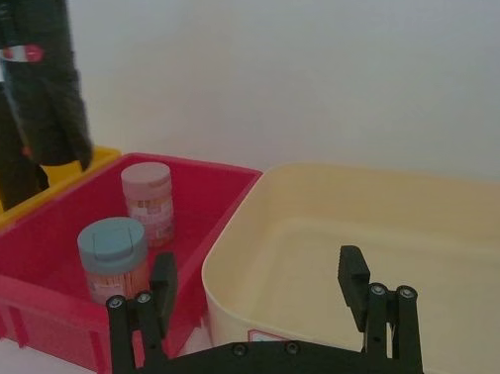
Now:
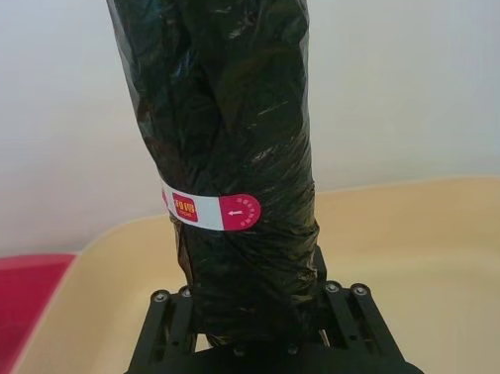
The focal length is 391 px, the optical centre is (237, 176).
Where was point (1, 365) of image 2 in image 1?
[180, 233]
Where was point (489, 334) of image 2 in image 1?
out of view
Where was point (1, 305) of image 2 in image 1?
[187, 194]
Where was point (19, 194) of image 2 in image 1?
[213, 125]
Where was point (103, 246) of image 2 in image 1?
[278, 170]
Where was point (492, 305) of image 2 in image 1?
out of view
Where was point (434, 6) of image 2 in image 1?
out of view
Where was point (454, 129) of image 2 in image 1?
out of view
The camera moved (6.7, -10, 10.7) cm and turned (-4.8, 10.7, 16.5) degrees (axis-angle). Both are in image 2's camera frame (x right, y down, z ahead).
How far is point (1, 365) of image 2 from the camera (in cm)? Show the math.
Same point in image 1: (180, 233)
Lens distortion: small
With the camera's turn undone = (180, 233) rotated by (4.8, -10.7, -16.5) degrees = (119, 227)
Shift in y = 227 − 365 = -138 px
Pixels from centre = 227 − 176 = 51 px
Depth = (focal length × move down − pixels from centre × move ahead) ÷ shift = (391 × (-10) − 51 × 10.7) ÷ (-138) = (-3910 − 545.7) ÷ (-138) = -4455.7 ÷ (-138) = 32.3 cm
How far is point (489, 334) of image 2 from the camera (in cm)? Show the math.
Same point in image 1: out of view, so can't triangulate
Estimated depth ≈ 25.7 cm
